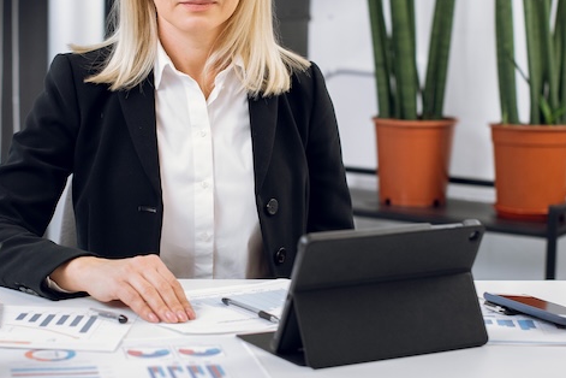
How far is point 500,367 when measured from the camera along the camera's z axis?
4.85 feet

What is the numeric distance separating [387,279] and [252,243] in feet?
1.99

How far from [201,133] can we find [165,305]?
1.64 feet

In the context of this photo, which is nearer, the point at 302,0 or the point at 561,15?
the point at 561,15

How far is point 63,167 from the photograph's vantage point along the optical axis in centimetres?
209

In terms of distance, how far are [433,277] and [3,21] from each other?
2.30m

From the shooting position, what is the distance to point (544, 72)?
3.09m

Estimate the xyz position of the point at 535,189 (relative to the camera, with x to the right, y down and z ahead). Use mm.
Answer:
(671, 1, 3118)

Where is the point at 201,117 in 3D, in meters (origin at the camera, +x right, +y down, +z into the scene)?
(-0.15, -0.13, 2.08)

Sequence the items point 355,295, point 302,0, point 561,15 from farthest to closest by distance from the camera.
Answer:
point 302,0 → point 561,15 → point 355,295

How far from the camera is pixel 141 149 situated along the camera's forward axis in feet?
6.70

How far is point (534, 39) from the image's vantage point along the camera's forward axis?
305 centimetres

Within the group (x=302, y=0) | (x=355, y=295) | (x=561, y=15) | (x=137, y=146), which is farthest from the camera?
(x=302, y=0)

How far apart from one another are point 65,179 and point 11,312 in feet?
1.63

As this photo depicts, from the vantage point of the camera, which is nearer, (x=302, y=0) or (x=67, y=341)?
(x=67, y=341)

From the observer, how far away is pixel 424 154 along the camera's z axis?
3.25 metres

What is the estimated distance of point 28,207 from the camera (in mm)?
2016

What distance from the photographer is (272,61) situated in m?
2.15

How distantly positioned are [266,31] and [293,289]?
86cm

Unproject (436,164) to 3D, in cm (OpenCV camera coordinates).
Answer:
(43, -7, 328)

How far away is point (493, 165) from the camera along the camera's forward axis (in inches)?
139

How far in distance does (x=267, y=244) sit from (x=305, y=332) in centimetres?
62

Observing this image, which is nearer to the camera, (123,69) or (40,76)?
(123,69)
